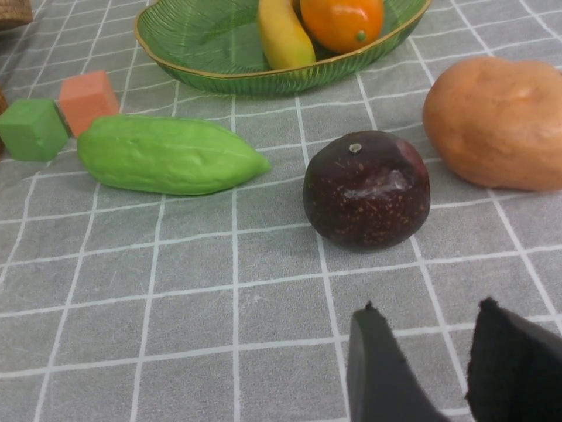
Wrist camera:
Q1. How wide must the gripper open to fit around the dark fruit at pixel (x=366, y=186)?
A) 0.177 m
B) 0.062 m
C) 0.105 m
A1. B

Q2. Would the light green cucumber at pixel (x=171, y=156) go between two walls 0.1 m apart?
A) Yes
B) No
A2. A

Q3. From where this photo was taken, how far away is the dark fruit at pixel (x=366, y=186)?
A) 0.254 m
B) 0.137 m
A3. A

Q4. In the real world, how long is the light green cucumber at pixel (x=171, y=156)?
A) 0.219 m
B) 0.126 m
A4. B

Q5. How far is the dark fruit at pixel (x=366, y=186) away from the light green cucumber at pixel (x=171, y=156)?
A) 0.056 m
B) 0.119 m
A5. B

